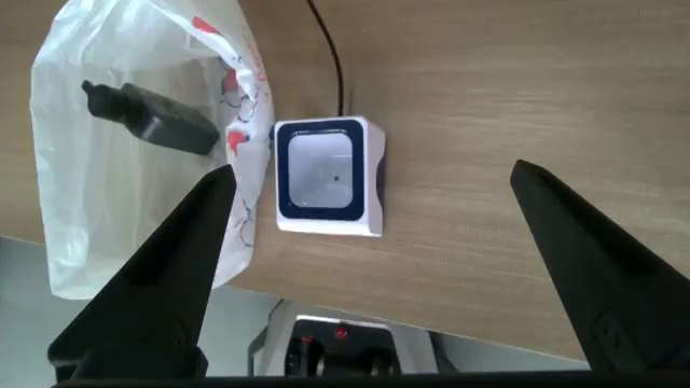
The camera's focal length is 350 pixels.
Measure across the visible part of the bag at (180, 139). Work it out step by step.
True size ~ 23.5 cm
Opposite edges: (35, 153), (267, 131)
Size in the image = sqrt((267 - 35)**2 + (153 - 131)**2) = 233 px
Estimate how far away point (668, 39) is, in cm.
29.7
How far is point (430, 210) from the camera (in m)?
0.345
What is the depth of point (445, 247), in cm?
33.6
